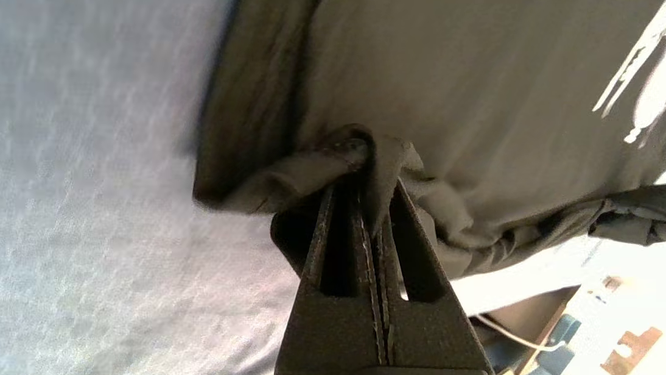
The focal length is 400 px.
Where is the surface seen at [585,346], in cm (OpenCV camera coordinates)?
(81.7, 51.4, 129.1)

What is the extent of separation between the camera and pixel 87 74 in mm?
86

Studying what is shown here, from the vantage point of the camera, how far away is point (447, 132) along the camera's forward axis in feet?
0.603

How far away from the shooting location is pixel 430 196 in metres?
0.200

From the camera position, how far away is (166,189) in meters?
0.112

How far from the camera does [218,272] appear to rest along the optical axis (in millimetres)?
145

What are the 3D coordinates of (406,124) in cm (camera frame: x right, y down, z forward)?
(3.0, -2.6, 16.3)

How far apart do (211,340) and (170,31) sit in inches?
5.02

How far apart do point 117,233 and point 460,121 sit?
0.149 m

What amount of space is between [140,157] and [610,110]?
332 mm

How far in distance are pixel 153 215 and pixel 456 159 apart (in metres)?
0.147

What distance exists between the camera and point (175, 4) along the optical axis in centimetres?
8.9

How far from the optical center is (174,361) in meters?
0.163

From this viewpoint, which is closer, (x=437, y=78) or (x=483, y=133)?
(x=437, y=78)

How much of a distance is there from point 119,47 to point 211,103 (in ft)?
0.082

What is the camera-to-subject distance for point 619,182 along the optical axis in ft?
1.363

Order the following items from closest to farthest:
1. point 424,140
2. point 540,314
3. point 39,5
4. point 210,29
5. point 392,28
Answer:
point 39,5, point 210,29, point 392,28, point 424,140, point 540,314

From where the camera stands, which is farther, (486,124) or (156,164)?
(486,124)

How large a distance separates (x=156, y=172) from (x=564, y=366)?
59.76 inches

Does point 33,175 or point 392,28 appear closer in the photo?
point 33,175

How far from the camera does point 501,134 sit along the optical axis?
219 mm

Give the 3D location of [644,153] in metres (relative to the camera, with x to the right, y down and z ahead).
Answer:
(0.319, -0.035, 0.409)

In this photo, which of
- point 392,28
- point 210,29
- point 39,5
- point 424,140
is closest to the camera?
point 39,5
